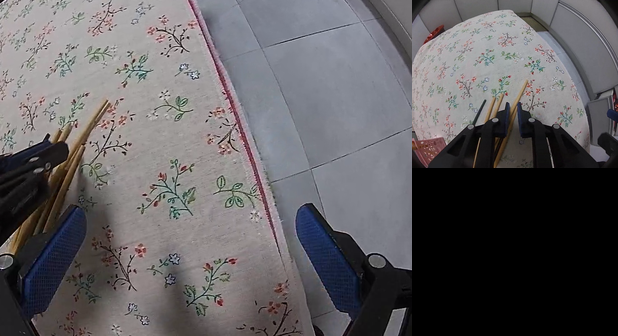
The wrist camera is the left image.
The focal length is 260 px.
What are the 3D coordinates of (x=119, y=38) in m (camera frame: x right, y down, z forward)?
(-0.094, -0.139, 0.245)

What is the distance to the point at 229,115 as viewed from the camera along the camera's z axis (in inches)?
7.89

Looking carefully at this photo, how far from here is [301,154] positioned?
48.9 cm

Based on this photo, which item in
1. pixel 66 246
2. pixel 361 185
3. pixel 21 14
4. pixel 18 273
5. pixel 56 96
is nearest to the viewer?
pixel 18 273

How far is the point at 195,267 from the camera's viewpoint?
184 mm

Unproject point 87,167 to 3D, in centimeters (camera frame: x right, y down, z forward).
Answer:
(-10.8, 0.2, 22.2)

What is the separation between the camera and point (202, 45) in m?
0.22

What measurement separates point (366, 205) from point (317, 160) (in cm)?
14.2

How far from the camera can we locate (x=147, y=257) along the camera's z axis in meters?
0.19

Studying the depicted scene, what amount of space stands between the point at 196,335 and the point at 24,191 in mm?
158

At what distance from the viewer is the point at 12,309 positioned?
0.154ft

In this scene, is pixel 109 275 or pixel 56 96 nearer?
pixel 109 275

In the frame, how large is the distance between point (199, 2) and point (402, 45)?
0.55 meters

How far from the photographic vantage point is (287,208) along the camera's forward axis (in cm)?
48.2

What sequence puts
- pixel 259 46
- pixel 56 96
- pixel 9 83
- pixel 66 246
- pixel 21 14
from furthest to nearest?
pixel 259 46
pixel 21 14
pixel 9 83
pixel 56 96
pixel 66 246

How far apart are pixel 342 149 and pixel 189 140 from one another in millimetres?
392

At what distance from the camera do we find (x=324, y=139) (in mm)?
481

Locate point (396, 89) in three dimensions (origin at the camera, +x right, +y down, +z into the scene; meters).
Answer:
(0.436, -0.158, 0.453)

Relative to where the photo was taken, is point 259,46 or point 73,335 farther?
point 259,46

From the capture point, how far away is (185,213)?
193 millimetres

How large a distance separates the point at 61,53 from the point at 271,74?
0.42 meters

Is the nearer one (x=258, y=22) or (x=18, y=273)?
(x=18, y=273)

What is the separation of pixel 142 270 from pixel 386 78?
604 mm
